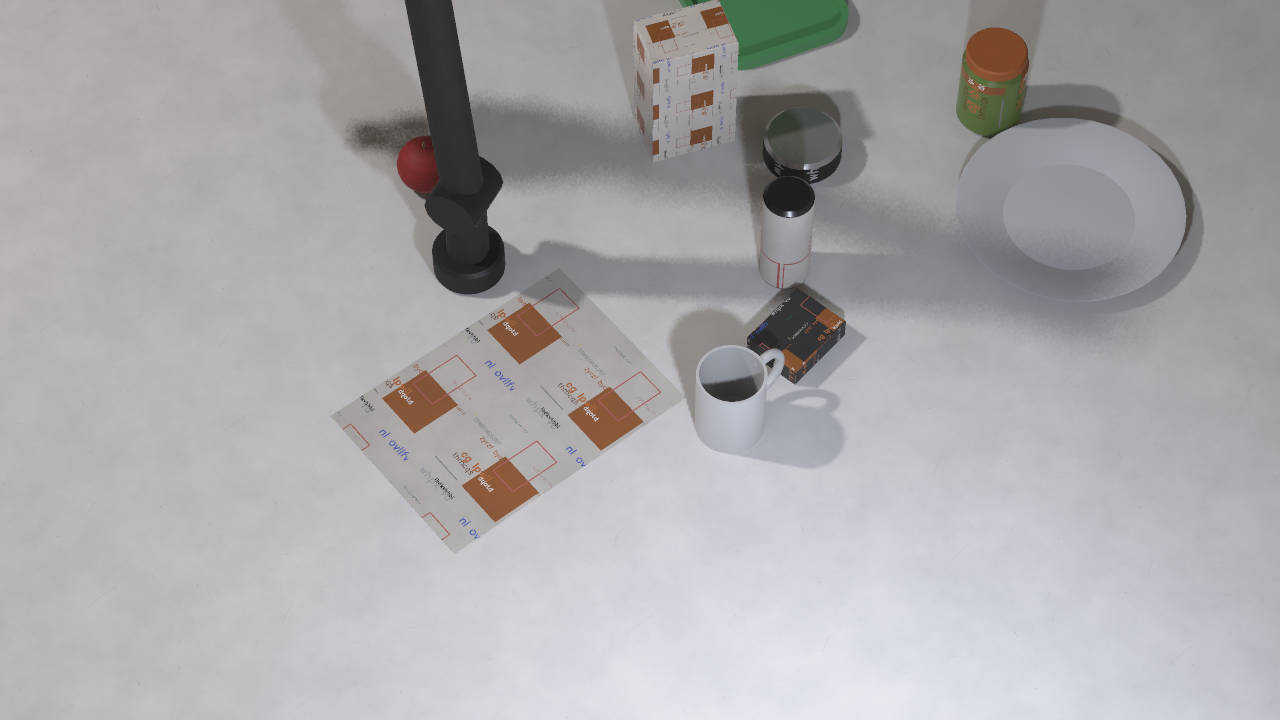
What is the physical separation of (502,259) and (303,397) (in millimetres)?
255

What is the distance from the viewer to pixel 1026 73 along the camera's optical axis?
3366mm

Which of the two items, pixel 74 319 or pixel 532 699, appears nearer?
pixel 532 699

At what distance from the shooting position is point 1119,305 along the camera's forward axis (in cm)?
330.4

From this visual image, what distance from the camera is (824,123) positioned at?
339.5 centimetres

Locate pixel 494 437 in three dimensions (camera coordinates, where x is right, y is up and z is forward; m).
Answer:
(-0.148, -0.079, 3.212)

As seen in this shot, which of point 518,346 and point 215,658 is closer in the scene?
point 215,658

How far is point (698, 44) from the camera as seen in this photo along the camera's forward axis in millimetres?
3287

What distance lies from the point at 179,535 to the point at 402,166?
480mm

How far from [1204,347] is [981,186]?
298mm

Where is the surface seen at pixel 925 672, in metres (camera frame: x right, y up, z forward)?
(0.277, -0.303, 3.061)

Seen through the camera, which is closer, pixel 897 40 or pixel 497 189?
pixel 497 189

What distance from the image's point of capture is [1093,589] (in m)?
3.112

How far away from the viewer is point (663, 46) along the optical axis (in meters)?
3.285

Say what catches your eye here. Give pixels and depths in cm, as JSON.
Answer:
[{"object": "can", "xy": [802, 144], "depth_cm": 337.9}, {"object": "jar", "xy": [992, 81], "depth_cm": 335.3}]

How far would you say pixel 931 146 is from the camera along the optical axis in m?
3.422

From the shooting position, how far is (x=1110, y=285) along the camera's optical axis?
129.93 inches

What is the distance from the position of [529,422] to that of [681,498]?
17.9 cm
